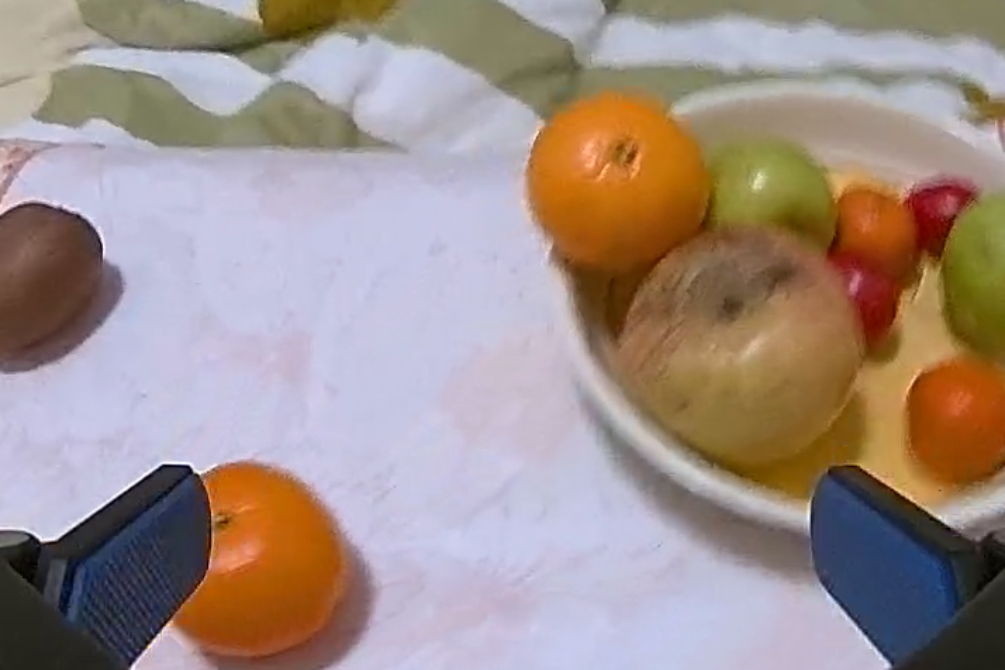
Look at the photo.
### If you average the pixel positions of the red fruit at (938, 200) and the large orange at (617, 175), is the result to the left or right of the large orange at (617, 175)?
Right

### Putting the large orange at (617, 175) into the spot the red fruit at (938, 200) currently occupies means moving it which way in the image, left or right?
Right

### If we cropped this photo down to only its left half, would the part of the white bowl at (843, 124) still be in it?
No

